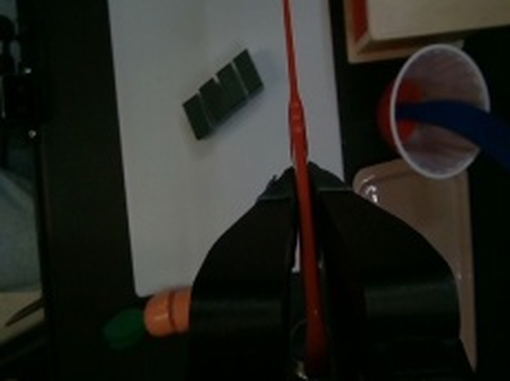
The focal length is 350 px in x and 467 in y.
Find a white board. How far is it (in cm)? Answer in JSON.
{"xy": [178, 14], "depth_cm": 43.3}
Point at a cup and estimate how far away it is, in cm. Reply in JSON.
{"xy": [435, 71], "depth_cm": 37.8}
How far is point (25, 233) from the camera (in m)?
0.576
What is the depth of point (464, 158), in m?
0.342
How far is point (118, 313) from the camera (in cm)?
43.3
